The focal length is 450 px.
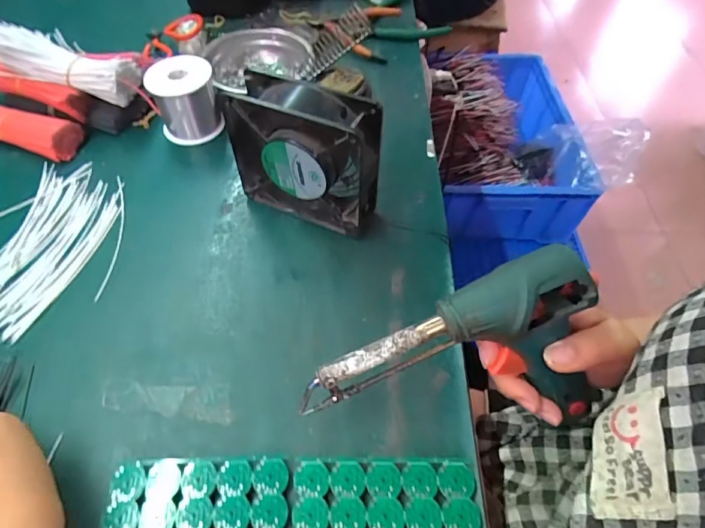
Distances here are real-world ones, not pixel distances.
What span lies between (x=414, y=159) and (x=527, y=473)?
284 mm

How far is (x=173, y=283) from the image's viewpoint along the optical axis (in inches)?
14.37

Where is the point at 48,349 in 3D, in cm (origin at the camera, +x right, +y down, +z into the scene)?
(-22.9, 6.3, 33.0)

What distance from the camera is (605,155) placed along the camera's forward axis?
87.7 centimetres

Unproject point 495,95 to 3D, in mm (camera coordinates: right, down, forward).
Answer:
(333, -397, 1031)

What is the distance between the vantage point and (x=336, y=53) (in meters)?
0.45

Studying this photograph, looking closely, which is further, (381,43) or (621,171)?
(621,171)

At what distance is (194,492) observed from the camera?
0.905 ft

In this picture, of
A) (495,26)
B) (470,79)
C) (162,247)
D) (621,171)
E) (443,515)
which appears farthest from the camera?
(495,26)

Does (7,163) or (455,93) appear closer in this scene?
(7,163)

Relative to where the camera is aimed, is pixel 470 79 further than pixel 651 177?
No

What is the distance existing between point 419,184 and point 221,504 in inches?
11.98

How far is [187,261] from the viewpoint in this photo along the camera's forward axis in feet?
1.24

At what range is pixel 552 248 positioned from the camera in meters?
0.28

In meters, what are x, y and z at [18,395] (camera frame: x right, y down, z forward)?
(-0.235, 0.092, 0.310)

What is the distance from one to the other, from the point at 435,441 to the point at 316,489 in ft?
0.27

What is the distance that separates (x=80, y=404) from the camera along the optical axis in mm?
309

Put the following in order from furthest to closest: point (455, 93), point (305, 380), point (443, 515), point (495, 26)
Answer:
point (495, 26) > point (455, 93) > point (305, 380) > point (443, 515)

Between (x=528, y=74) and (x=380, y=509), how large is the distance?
1128mm

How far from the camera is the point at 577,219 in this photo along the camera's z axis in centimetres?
96.1

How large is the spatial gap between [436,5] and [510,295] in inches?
42.34

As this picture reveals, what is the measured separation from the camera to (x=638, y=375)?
0.25 metres

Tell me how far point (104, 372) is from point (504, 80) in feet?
3.66
